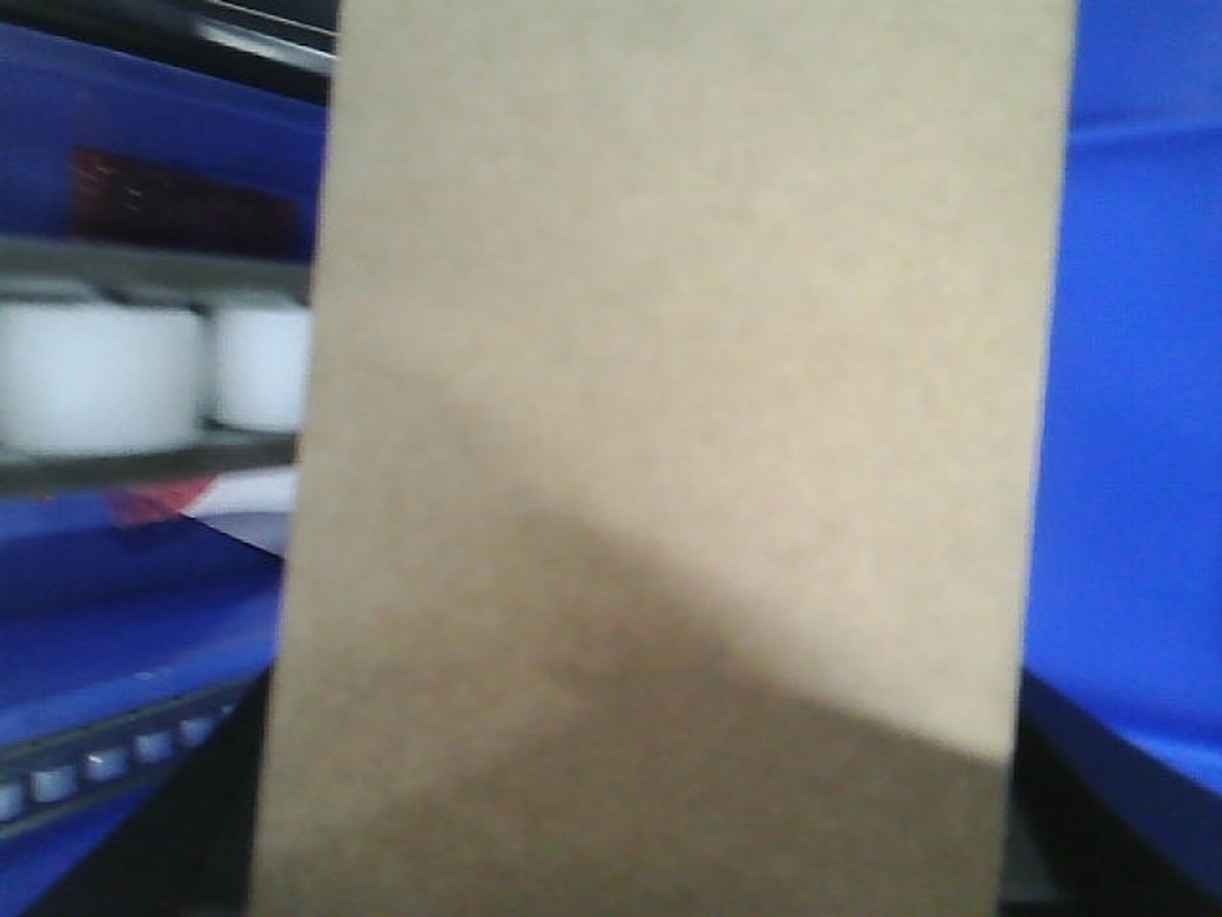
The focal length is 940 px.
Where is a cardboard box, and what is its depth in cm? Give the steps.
Pixel: (669, 423)
Opposite edges: (306, 427), (1031, 490)
Apparent size = √((1031 - 306)² + (490 - 427)²) = 728 px
Physical size ≈ 5.9 cm
Distance from the camera = focal length × physical size / apparent size = 940 × 5.9 / 728 = 7.6 cm
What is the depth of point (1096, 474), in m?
0.225
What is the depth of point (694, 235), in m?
0.076
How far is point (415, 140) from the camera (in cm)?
7.9
